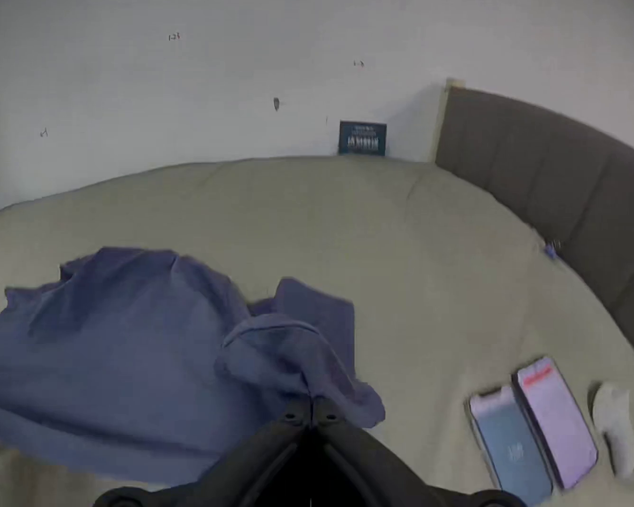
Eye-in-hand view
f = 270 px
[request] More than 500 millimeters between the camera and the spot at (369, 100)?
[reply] Yes.
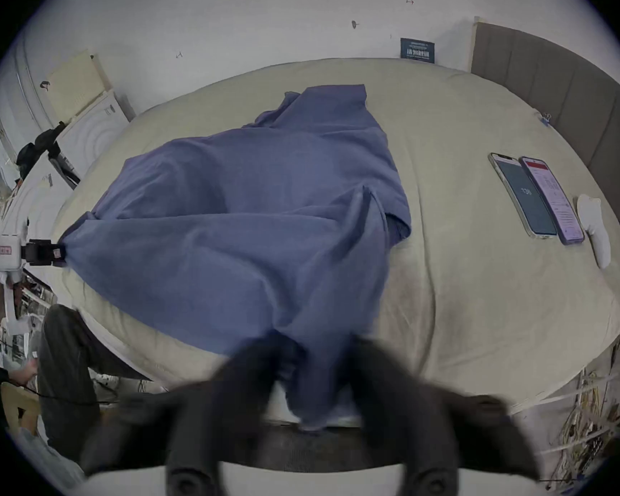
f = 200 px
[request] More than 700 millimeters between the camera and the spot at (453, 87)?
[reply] No.
